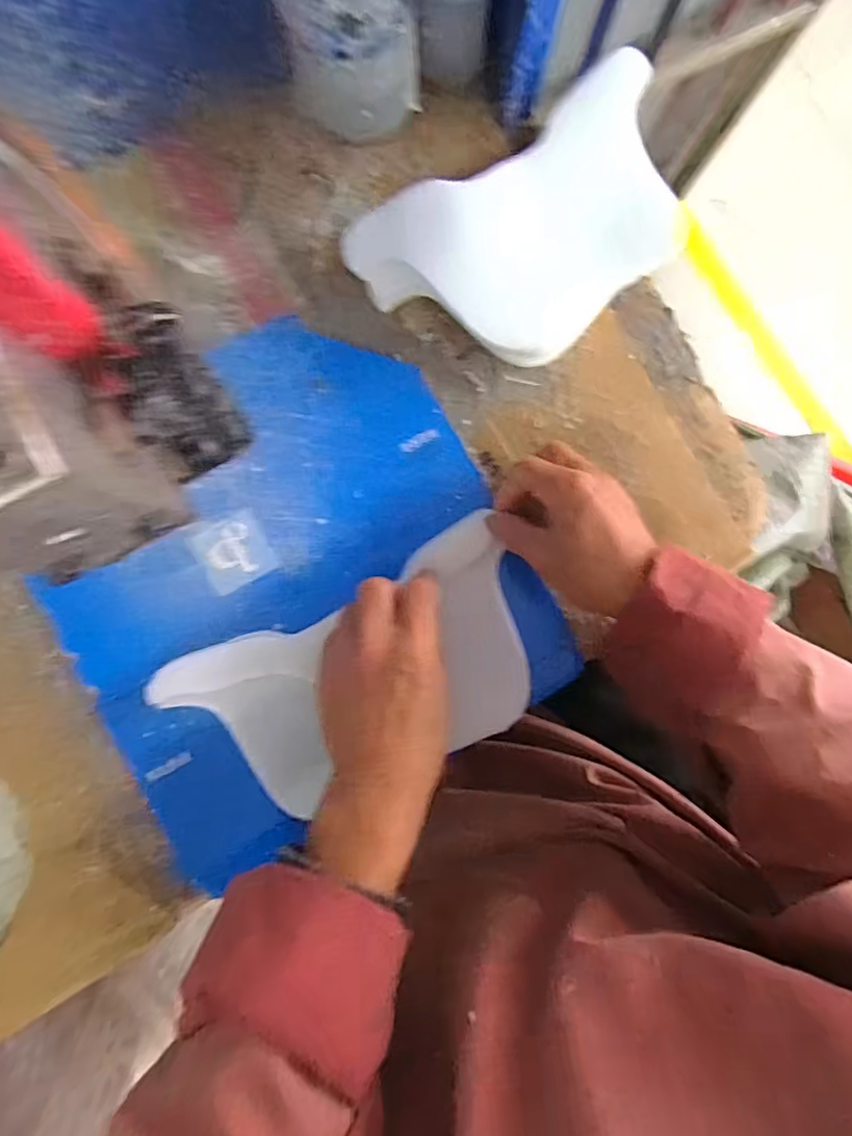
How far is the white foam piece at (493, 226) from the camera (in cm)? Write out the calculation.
Opposite edges: (347, 268), (653, 70)
Actual size ≈ 26.0 cm
Size in pixels = √((653 − 347)² + (268 − 70)²) = 364 px
Focal length ≈ 600 px
Depth = focal length × actual size ÷ size in pixels = 600 × 26.0 ÷ 364 = 42.9 cm
